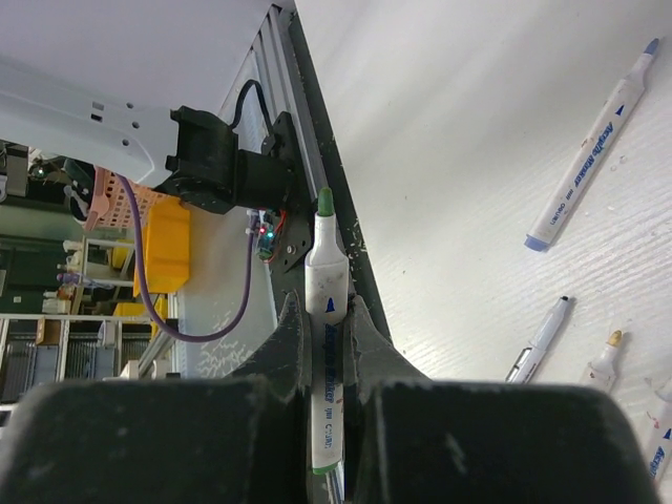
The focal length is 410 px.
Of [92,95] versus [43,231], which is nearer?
[92,95]

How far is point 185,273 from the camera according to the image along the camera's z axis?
76.6 cm

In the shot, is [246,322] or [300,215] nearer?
[300,215]

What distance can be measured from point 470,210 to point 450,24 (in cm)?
14.7

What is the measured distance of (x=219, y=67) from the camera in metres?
0.669

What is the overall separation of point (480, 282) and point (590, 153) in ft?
0.311

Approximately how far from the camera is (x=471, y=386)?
0.113 ft

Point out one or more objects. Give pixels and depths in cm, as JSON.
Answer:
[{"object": "pen", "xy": [323, 247], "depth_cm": 11.6}]

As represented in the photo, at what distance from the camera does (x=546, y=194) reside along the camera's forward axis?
0.755 ft

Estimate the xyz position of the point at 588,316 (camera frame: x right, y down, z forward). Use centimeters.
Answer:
(12.7, 3.2, 20.4)

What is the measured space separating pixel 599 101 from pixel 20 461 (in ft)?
0.856

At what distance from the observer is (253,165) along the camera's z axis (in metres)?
0.427

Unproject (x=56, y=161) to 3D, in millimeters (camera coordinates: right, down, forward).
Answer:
(-550, -181, 797)

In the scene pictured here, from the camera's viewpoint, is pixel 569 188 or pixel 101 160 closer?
pixel 569 188

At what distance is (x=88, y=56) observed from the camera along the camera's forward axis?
607 millimetres

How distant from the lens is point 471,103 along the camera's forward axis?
281 mm

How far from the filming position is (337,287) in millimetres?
118

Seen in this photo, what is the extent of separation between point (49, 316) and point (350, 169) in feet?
11.728
